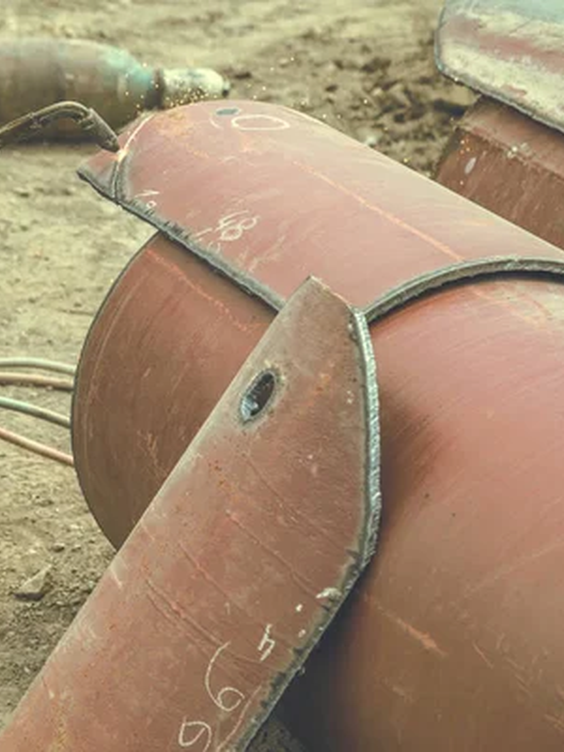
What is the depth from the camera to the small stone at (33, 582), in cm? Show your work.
Edges: (13, 595), (53, 567)
Physical span across the view ≈ 10.4 cm
Span in pixels = √((53 - 13)² + (595 - 567)²) = 49 px
Focal length ≈ 1710 px
Distance from the camera = focal length × physical span / span in pixels = 1710 × 10.4 / 49 = 362.9 cm
